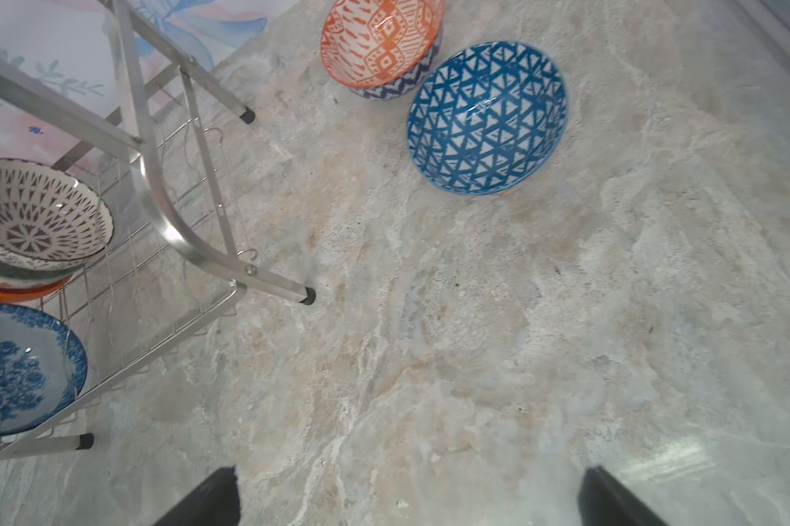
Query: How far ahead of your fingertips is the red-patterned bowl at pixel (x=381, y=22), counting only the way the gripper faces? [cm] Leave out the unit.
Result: 36.8
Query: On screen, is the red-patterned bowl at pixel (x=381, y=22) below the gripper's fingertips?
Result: no
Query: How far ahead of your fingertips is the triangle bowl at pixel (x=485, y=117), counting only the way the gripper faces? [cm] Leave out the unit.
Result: 27.4
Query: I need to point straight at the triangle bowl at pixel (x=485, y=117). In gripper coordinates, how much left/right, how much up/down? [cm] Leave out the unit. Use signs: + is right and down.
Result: [6.9, -6.7]
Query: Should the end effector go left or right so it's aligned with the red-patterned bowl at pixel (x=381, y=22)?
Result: left
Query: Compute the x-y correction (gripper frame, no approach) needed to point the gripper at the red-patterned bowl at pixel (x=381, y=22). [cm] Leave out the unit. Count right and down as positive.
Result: [-2.2, -14.3]
